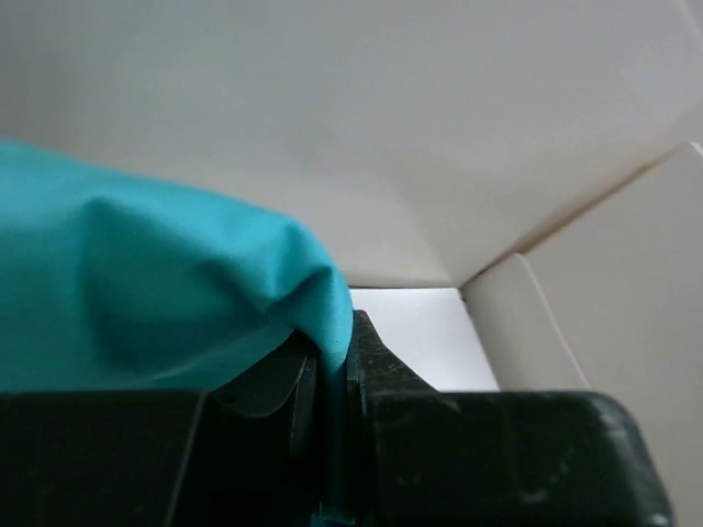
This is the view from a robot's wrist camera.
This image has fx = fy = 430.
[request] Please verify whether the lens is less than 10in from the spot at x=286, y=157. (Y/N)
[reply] N
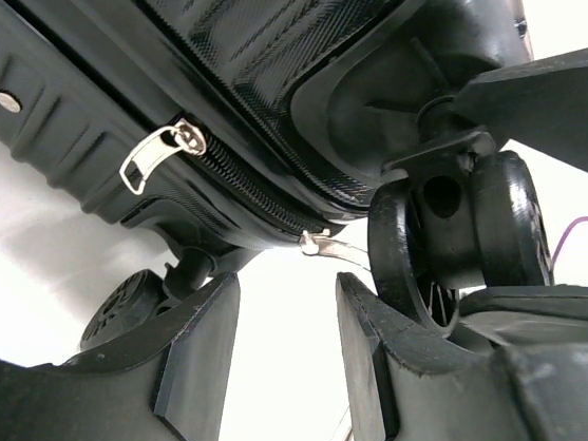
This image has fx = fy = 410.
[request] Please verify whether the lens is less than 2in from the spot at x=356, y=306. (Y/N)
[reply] N
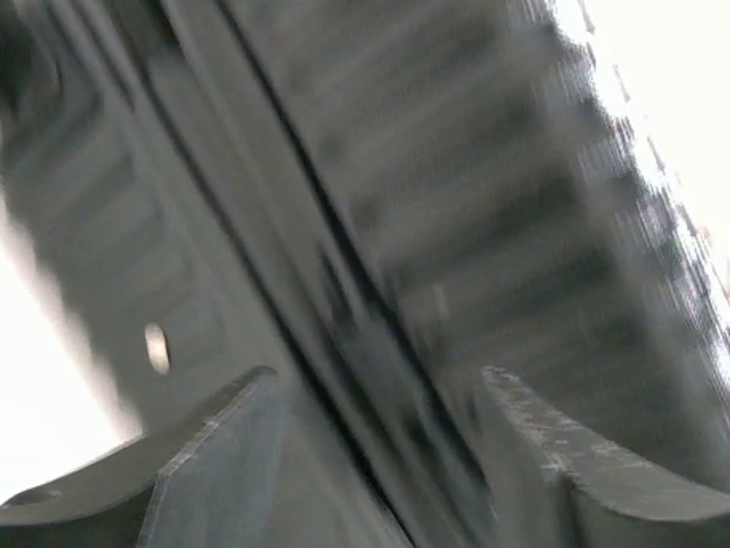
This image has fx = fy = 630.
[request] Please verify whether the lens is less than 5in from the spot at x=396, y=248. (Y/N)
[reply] N
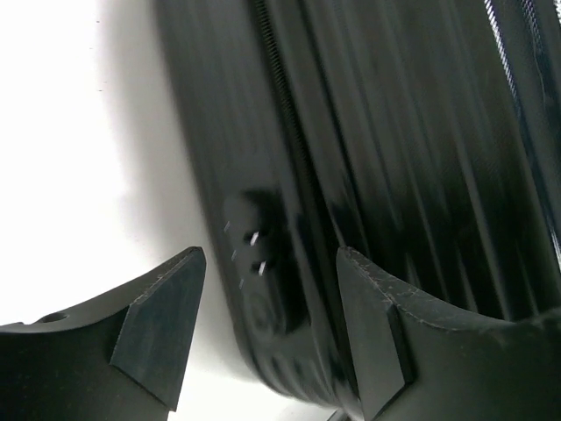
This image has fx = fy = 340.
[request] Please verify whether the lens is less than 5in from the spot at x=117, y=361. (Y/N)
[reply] Y
